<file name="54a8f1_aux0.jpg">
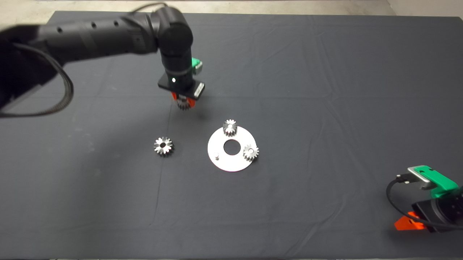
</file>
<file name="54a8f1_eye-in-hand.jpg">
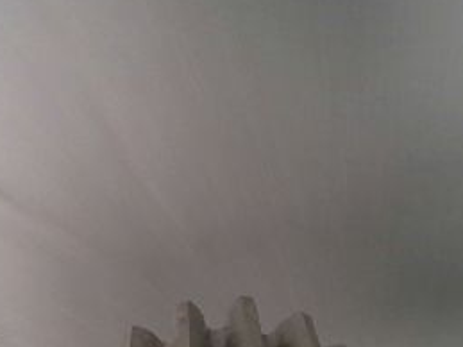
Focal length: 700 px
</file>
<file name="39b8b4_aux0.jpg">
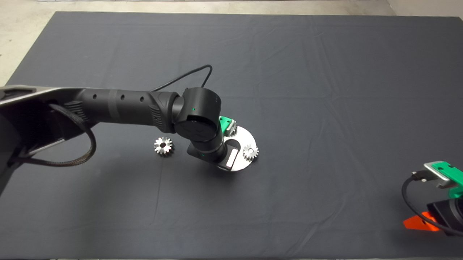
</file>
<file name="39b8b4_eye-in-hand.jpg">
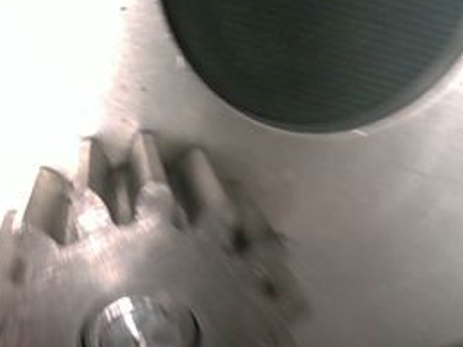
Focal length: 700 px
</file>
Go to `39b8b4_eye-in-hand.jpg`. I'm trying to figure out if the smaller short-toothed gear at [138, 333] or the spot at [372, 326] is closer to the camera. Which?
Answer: smaller short-toothed gear at [138, 333]
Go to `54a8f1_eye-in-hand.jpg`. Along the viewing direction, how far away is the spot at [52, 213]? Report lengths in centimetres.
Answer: 15.3
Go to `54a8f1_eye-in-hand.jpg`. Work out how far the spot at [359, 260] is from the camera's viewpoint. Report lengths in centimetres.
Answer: 15.6
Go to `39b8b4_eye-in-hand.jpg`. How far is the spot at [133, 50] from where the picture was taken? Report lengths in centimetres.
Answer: 10.2
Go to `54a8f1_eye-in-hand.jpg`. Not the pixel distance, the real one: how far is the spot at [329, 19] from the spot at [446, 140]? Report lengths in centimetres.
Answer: 3.4
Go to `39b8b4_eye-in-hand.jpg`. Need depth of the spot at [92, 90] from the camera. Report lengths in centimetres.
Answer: 10.3
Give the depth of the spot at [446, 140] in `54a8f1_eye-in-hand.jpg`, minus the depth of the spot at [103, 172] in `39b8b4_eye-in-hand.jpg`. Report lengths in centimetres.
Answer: 5.5
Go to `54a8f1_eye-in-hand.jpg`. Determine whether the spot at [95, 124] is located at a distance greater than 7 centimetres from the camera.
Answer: Yes
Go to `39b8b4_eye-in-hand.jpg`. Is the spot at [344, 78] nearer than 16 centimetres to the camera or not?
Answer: Yes
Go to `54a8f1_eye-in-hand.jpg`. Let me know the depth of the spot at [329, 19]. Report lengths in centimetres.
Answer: 14.3
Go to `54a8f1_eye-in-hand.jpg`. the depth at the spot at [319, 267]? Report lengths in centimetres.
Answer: 15.6
